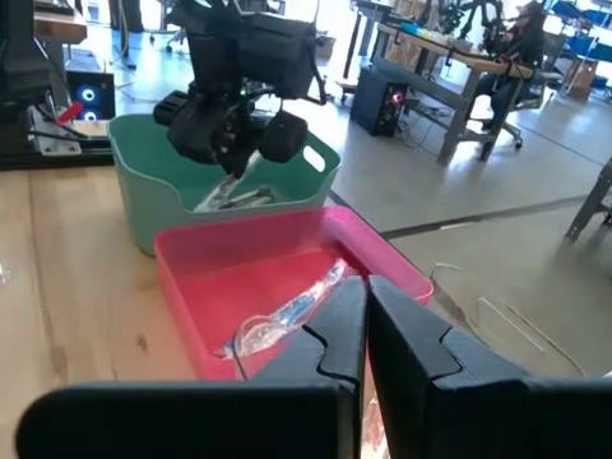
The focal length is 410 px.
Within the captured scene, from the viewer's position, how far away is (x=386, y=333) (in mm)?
84

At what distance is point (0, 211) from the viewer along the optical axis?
527mm

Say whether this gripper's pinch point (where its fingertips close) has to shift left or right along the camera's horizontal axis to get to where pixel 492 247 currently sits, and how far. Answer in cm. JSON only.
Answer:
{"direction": "right", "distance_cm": 108.2}

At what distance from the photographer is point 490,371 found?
5.9cm

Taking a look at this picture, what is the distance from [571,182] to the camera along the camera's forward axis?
354.4 cm

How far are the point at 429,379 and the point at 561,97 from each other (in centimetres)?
671.9

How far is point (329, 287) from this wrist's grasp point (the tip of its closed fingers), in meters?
0.374

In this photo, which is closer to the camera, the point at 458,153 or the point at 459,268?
the point at 459,268

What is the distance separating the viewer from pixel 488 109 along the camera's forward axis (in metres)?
3.561

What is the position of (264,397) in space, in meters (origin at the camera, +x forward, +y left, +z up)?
(0.035, 0.003, -0.014)

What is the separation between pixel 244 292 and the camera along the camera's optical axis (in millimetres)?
483

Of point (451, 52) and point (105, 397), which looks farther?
point (451, 52)

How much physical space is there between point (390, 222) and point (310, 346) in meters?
2.379

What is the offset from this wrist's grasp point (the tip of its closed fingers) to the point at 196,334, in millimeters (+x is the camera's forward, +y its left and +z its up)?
(235, 106, -67)

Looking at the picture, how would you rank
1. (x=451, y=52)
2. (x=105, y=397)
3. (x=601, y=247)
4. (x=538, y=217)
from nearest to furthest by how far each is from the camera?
1. (x=105, y=397)
2. (x=601, y=247)
3. (x=538, y=217)
4. (x=451, y=52)

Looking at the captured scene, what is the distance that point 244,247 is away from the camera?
0.509 m

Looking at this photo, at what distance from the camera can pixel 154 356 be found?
39.1 cm

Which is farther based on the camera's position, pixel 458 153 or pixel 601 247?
pixel 458 153

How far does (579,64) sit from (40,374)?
6.399 metres

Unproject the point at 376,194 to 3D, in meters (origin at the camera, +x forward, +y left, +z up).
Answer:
(2.666, -0.460, 0.227)

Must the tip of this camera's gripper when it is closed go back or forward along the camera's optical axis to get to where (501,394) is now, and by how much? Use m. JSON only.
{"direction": "back", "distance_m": 0.065}

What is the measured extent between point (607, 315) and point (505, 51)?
2.126m

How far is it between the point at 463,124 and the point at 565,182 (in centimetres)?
116.6

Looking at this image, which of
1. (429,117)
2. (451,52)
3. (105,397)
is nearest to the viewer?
(105,397)

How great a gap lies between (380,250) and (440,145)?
3.238m

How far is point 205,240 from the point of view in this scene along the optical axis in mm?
476

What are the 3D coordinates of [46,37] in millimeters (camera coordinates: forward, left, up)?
(1353, 815, 605)
